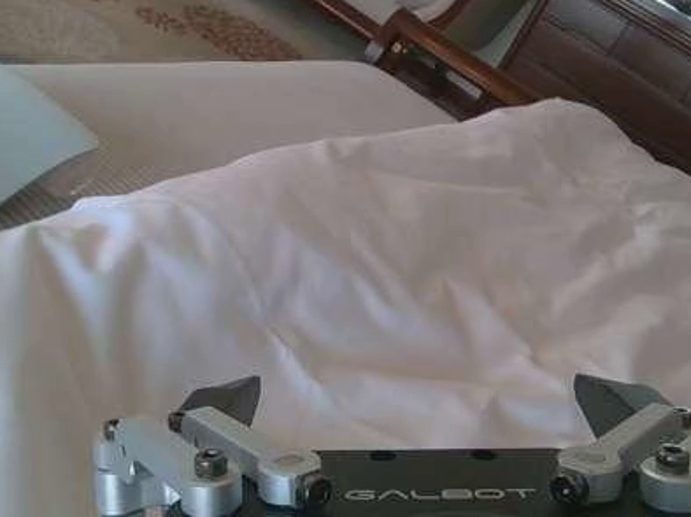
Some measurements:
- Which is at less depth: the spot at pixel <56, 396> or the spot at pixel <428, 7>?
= spot at pixel <56, 396>
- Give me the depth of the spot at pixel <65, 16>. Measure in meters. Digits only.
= 2.133
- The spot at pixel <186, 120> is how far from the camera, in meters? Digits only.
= 0.968
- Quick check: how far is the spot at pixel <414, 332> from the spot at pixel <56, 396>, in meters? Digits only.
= 0.251
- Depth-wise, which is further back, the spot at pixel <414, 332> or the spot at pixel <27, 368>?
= spot at pixel <414, 332>
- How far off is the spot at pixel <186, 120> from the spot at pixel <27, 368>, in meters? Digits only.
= 0.734
